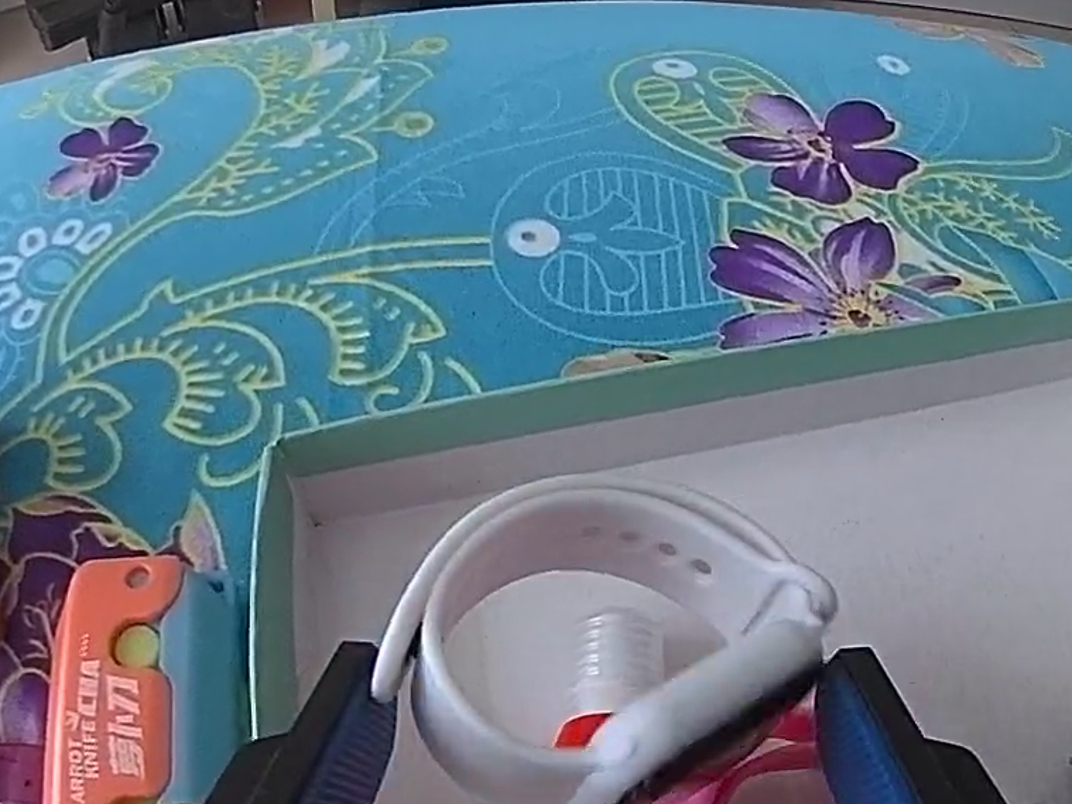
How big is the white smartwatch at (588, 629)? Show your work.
Actual size ≈ 4.8 cm
Edge pixels: (469, 513), (727, 764)
Apparent size = √((727 − 469)² + (764 − 513)²) = 360 px
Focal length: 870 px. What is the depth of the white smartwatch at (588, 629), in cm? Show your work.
Distance = focal length × actual size ÷ apparent size = 870 × 4.8 ÷ 360 = 11.6 cm
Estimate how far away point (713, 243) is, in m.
0.245
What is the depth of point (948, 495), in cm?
19.7
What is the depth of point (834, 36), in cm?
31.8
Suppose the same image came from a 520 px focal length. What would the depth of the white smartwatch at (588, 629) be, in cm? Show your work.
Distance = focal length × actual size ÷ apparent size = 520 × 4.8 ÷ 360 = 6.9 cm
